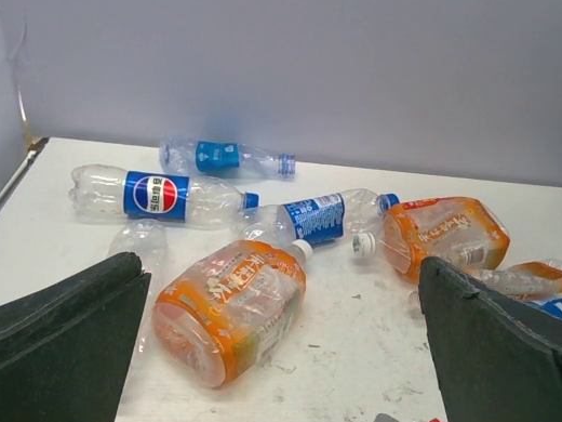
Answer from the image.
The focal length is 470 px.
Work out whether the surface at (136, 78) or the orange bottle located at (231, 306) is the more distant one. The surface at (136, 78).
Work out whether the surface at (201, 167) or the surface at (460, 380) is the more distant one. The surface at (201, 167).
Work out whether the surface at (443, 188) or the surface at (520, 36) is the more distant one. The surface at (443, 188).
